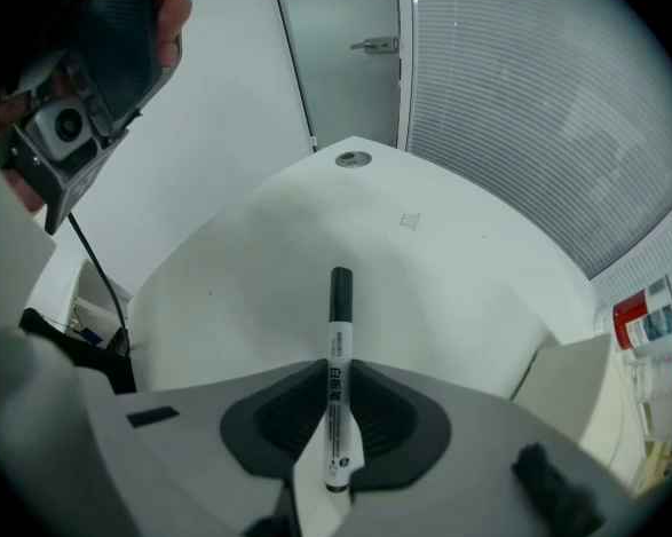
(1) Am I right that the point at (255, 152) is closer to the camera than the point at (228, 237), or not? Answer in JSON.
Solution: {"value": false}
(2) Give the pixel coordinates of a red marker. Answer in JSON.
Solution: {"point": null}
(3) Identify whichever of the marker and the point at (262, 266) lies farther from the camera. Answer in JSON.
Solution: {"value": "point at (262, 266)"}
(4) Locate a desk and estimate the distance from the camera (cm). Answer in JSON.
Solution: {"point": [427, 259], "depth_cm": 17.7}
